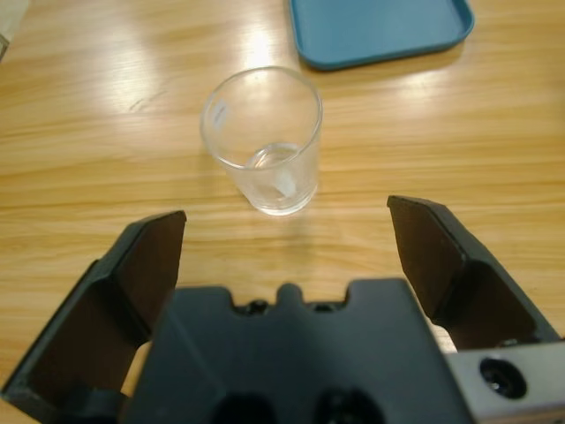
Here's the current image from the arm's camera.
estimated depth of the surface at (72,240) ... 24.6 centimeters
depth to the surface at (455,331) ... 8.4 centimeters
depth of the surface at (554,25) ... 24.0 centimeters
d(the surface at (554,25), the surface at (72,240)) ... 51.4 centimeters
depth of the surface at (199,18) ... 30.5 centimeters
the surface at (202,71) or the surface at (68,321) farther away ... The surface at (202,71)
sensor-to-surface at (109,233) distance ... 24.2 centimeters
